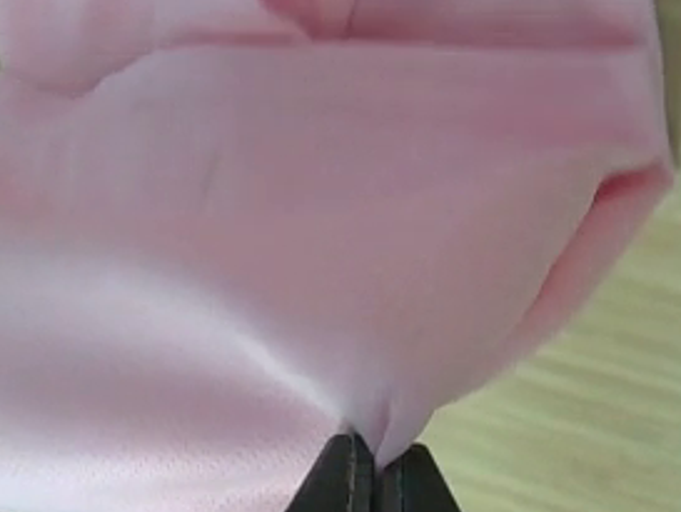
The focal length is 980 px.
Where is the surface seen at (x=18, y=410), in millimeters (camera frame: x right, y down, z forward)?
(-63, 31, 194)

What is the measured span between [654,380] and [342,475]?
19.6 cm

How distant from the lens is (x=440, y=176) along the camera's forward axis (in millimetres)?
215

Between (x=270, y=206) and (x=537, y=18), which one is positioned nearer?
(x=270, y=206)

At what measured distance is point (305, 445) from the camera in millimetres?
158

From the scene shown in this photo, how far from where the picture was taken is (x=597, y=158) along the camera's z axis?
220 mm

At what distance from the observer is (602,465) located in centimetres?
31.5

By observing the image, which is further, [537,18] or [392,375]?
[537,18]

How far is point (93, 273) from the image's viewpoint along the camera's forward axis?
0.203m

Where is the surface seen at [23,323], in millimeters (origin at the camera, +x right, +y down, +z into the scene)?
(-65, 14, 206)

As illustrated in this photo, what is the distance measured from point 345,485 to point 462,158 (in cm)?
12.2

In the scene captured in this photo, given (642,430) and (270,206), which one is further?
(642,430)

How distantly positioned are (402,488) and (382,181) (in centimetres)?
11.6

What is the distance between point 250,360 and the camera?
0.172 m

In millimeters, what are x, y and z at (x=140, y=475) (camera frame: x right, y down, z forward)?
(-36, 40, 176)

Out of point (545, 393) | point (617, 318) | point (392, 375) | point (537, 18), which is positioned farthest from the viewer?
point (545, 393)

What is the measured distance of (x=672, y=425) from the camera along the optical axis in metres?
0.293

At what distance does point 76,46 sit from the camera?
1.083 feet

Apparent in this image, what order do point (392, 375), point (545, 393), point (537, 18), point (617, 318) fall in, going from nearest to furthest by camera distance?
1. point (392, 375)
2. point (537, 18)
3. point (617, 318)
4. point (545, 393)

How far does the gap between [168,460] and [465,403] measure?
0.580ft

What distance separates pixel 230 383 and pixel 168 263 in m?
0.035

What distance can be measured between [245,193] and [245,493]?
0.276ft

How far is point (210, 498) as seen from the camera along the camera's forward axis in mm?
170
